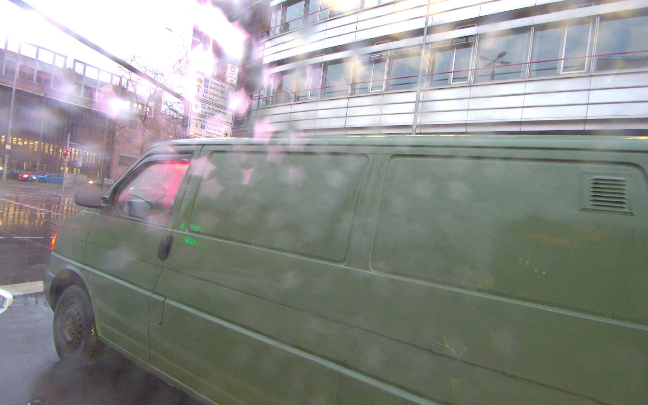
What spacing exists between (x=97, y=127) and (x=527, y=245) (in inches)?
1996

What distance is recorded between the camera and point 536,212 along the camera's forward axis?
1144 millimetres

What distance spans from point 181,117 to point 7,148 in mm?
29423

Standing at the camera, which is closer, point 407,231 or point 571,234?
point 571,234

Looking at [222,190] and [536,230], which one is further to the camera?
[222,190]

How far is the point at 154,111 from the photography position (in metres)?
14.7

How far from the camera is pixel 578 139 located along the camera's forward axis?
124 cm

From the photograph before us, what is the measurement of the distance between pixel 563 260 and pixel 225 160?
178cm

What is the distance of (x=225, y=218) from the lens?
190cm

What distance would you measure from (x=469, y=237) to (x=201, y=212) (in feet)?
5.12

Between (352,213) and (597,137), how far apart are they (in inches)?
38.1

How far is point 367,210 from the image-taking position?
156cm

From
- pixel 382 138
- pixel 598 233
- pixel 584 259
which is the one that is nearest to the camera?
pixel 598 233

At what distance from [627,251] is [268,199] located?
1.39m

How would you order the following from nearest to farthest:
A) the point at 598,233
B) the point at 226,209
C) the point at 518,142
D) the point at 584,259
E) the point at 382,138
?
the point at 598,233, the point at 584,259, the point at 518,142, the point at 382,138, the point at 226,209

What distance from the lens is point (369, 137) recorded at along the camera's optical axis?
1.70 meters

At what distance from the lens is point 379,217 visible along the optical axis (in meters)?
1.40

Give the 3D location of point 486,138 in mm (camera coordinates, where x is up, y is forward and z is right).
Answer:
(298, 1404, 679)

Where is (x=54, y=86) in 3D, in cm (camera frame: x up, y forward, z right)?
(2067, 5728, -4668)

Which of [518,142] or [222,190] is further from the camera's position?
[222,190]

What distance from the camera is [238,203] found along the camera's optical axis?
6.15ft

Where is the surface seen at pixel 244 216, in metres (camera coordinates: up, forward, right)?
(-0.03, 1.75, -0.42)

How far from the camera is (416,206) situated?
130 centimetres
